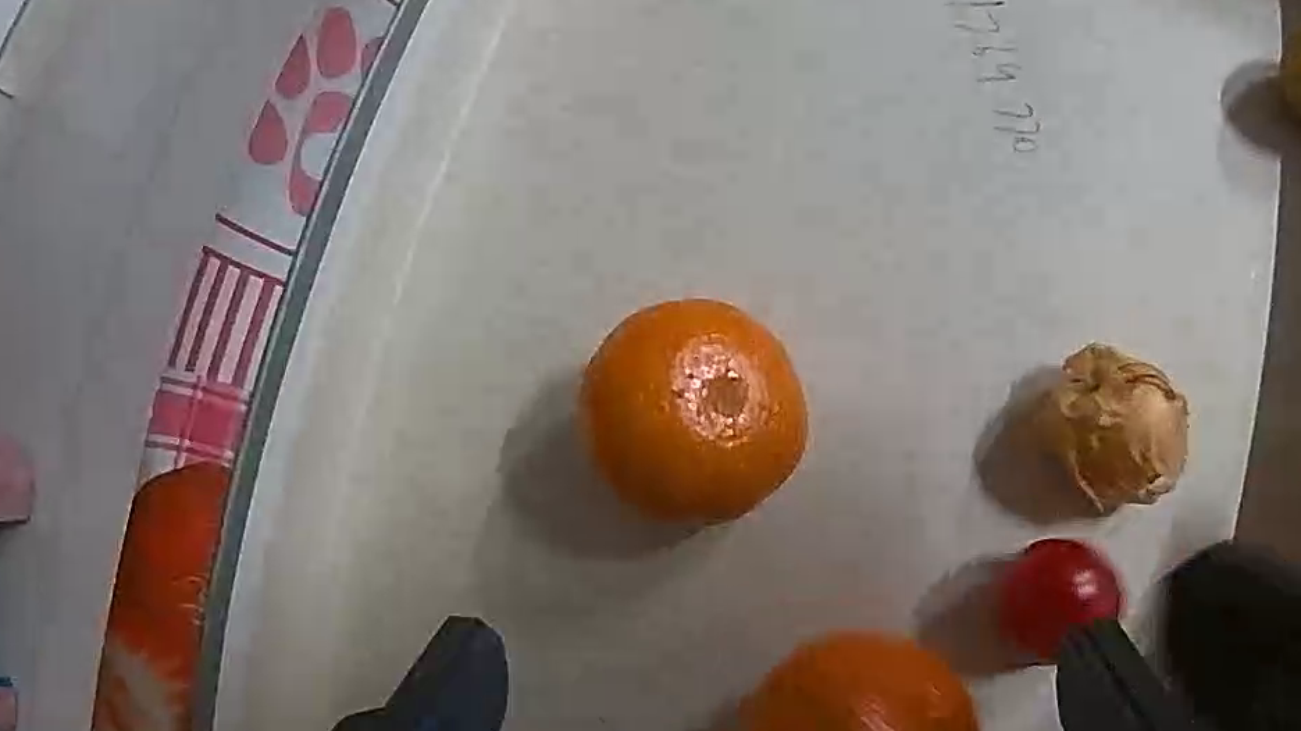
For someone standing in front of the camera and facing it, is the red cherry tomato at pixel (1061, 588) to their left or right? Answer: Left.
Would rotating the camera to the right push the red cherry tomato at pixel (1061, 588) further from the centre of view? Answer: No.
